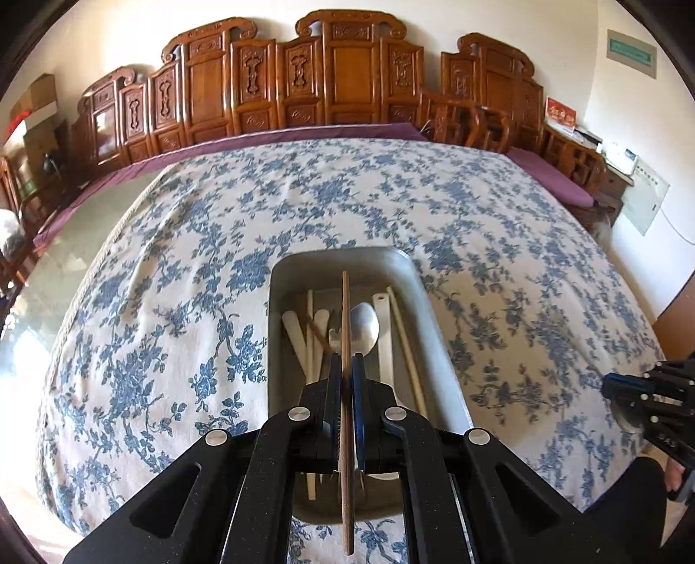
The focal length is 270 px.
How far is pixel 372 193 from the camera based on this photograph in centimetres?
40.9

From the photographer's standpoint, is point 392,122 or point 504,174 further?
point 392,122

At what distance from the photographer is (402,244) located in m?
0.326

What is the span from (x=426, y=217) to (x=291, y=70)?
1121 millimetres

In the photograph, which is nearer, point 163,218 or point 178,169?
point 163,218

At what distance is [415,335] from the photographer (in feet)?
0.762

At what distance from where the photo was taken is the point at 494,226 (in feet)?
1.208

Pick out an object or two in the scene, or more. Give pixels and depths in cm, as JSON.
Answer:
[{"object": "grey tray", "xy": [439, 347], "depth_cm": 18.0}]

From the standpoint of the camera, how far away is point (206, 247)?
32.0cm

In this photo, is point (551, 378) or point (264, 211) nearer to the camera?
point (551, 378)

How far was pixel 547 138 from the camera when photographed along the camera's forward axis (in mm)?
1030

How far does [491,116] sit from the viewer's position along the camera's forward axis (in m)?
0.694

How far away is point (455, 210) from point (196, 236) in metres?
0.397

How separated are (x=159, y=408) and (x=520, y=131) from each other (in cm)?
181.4

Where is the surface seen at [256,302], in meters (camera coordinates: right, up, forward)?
(-0.093, -0.007, 0.264)

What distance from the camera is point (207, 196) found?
411 mm

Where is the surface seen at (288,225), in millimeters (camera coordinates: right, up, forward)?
(-80, 95, 348)

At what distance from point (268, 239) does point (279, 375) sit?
0.195 metres
